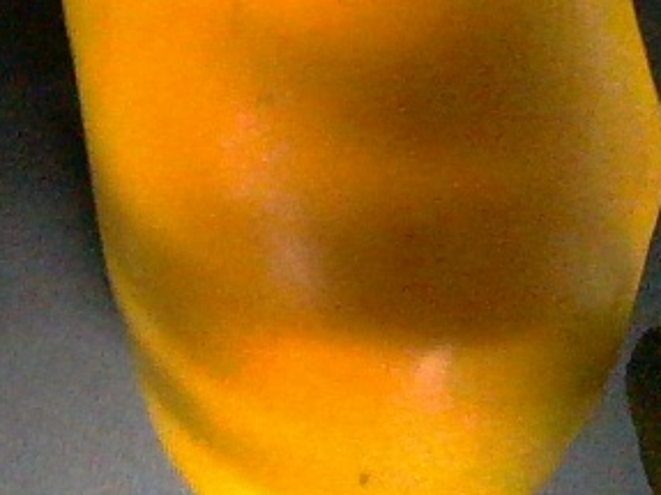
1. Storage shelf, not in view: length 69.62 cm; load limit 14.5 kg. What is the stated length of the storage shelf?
The stated length of the storage shelf is 69.62 cm.
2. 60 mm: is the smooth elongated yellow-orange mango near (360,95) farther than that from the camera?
yes
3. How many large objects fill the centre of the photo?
One large object fills the centre of the photo.
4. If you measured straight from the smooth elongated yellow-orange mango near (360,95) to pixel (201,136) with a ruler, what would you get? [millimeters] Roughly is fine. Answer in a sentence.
My estimate is 14 mm.
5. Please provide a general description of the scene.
A large, smooth object in yellow and orange tones is seen very close up, with soft shadows and a few pale highlights across its surface. The background is a plain grey that darkens towards the upper left, and a dark shape is partly visible at the right edge.
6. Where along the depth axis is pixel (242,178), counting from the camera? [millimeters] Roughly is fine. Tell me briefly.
Estimated at 79 mm.
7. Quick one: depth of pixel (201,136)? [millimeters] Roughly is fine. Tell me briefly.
Maybe 80 mm.
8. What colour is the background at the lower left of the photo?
Grey.
